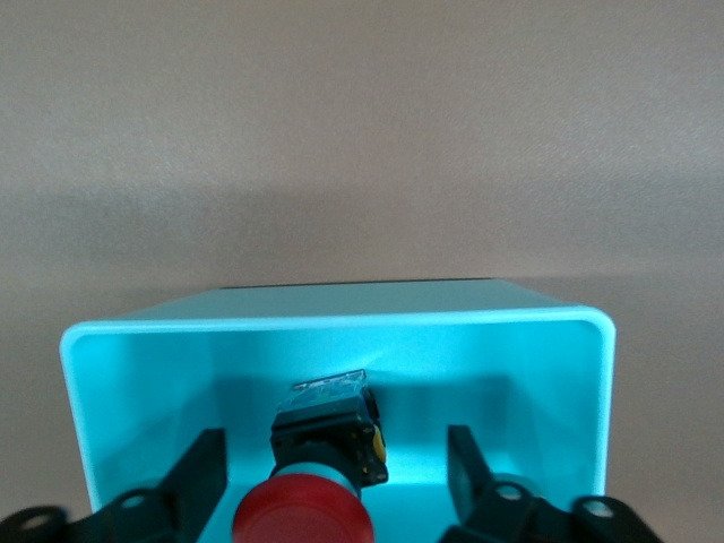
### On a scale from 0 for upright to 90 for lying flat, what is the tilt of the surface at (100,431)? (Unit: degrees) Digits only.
4

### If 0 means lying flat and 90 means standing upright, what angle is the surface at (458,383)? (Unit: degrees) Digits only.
2

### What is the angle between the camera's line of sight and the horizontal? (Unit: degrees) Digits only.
79

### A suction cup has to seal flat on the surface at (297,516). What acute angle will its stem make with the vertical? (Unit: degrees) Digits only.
15

